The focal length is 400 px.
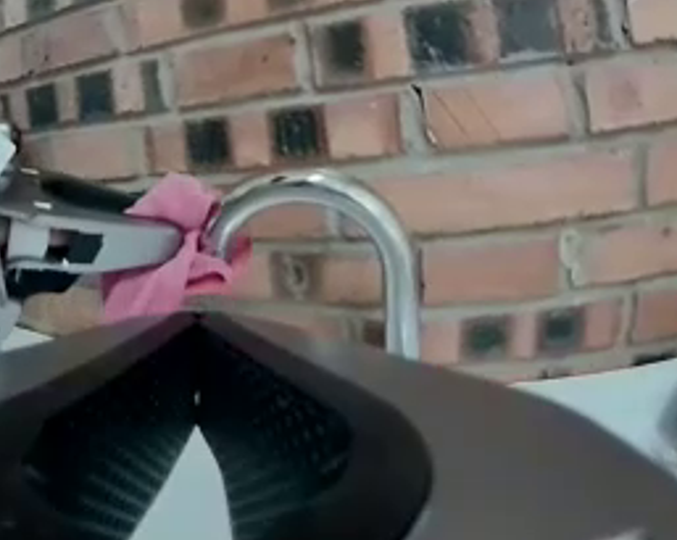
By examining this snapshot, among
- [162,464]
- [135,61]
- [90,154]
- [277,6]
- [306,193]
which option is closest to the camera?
[162,464]

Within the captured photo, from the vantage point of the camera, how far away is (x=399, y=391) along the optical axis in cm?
8.5

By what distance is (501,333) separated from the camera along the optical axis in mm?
365

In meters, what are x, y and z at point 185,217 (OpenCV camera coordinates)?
(-0.093, -0.030, 0.237)

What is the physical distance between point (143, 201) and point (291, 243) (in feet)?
0.469

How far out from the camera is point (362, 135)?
0.304 metres

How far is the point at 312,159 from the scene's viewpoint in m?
0.315

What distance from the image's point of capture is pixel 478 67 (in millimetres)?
276

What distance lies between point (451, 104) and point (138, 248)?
0.241 metres

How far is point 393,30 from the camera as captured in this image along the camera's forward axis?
26.7 centimetres

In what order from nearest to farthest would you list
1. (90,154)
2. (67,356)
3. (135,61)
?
(67,356)
(135,61)
(90,154)

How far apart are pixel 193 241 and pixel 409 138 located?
17.7 centimetres

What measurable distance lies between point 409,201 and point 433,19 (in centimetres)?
13.8

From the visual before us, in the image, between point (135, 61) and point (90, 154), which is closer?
point (135, 61)

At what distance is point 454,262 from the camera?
34.1cm

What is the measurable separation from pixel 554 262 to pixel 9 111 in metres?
0.560

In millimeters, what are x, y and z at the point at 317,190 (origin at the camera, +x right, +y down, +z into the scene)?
(-11, -45, 237)

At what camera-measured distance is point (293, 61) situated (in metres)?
0.281

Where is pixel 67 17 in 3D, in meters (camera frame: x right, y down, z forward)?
(-0.256, -0.236, 0.269)

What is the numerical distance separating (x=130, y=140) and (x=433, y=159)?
0.875 ft

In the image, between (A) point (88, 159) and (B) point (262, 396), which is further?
(A) point (88, 159)

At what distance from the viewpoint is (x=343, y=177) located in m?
0.237

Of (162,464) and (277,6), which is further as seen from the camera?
(277,6)
